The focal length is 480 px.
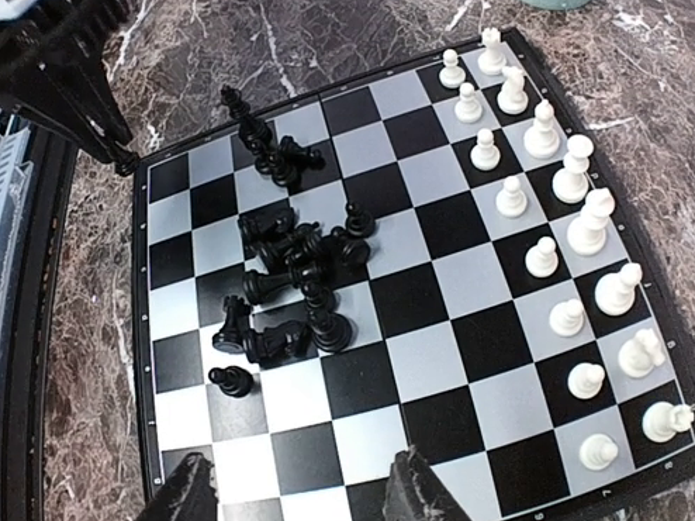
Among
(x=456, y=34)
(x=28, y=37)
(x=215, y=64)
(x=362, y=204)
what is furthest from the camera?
(x=215, y=64)

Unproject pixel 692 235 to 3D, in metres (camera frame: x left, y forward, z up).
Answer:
(-0.192, 0.221, 0.010)

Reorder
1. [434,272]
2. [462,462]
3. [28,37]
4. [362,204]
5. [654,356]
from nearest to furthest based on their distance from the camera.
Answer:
1. [28,37]
2. [654,356]
3. [462,462]
4. [434,272]
5. [362,204]

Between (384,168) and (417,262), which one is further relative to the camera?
(384,168)

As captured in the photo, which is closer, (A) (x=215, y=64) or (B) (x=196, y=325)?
(B) (x=196, y=325)

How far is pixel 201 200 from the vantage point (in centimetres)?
28.6

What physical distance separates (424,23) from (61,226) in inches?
12.70

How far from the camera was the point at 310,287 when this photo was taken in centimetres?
22.2

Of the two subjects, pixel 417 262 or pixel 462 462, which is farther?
pixel 417 262

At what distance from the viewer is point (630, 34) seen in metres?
0.279

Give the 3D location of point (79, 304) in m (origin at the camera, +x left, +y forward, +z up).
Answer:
(0.186, 0.300, -0.033)

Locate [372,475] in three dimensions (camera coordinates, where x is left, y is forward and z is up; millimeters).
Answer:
(-13, 203, -96)

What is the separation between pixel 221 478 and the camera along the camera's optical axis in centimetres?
21.6

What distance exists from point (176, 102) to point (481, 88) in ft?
0.773

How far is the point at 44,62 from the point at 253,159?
0.169 metres

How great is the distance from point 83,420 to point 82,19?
0.243 metres

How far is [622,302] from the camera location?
19.6 cm

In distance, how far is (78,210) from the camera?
33.6 cm

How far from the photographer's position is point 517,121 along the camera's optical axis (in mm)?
255

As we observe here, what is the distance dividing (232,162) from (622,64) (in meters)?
0.269

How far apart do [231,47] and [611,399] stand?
0.366m

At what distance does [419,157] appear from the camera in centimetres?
26.1

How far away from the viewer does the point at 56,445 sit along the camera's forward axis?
0.854 feet
